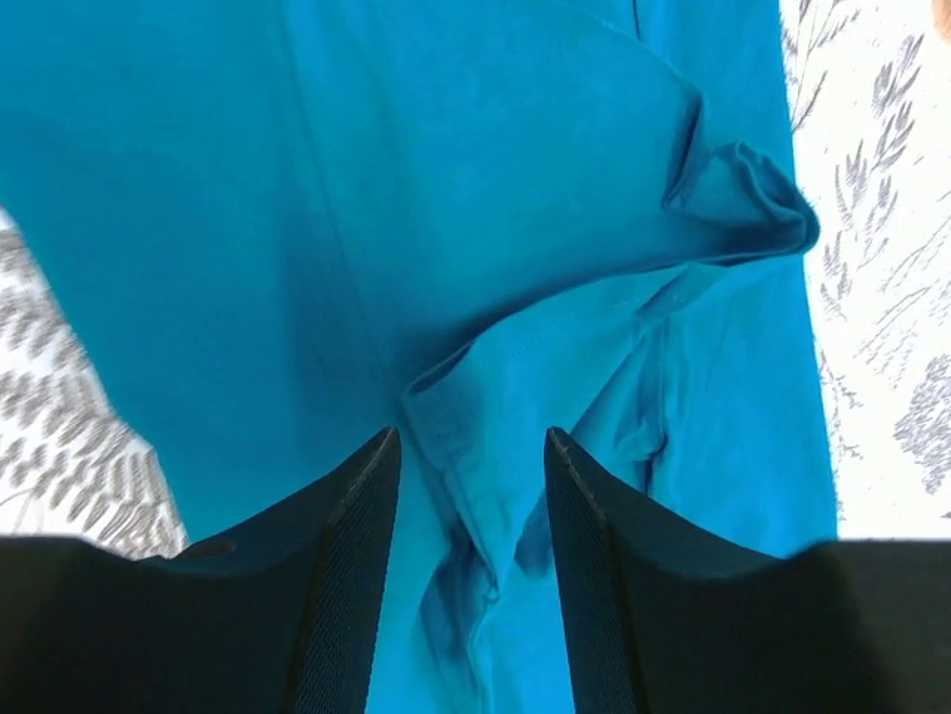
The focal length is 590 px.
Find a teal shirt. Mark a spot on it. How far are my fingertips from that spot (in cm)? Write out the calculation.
Where the fingertips would meet: at (470, 439), depth ≈ 14.9 cm
Teal shirt: at (473, 226), depth ≈ 17.0 cm
Forward = object depth - fingertip depth = 17.0 - 14.9 = 2.1 cm
Right of the fingertips ≈ 0.1 cm
Down from the fingertips ≈ -5.9 cm
Distance = √(forward² + right² + down²) = √(2.1² + 0.1² + (-5.9)²) = 6.3 cm
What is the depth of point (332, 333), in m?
0.17
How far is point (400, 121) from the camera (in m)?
0.16
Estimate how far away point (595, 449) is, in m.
0.20
